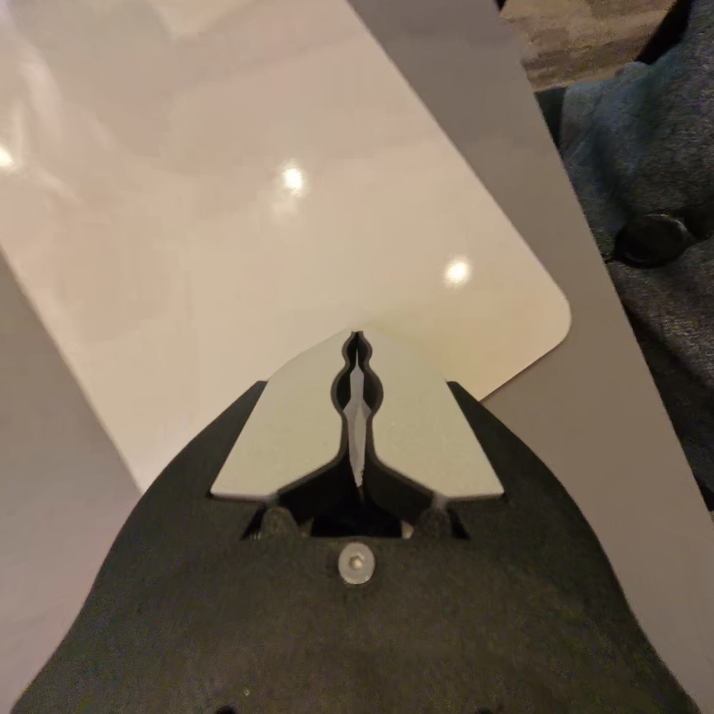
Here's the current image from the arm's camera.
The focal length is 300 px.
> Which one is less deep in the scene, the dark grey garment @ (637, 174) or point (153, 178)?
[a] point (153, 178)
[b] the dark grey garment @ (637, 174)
a
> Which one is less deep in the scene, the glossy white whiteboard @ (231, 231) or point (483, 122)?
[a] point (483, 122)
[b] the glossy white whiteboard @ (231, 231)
b
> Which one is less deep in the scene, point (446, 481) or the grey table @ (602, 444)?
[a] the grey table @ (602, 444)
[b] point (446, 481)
b
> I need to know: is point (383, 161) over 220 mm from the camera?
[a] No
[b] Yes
a
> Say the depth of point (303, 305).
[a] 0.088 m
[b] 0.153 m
b
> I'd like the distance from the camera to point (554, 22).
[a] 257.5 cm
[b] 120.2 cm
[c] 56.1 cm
b
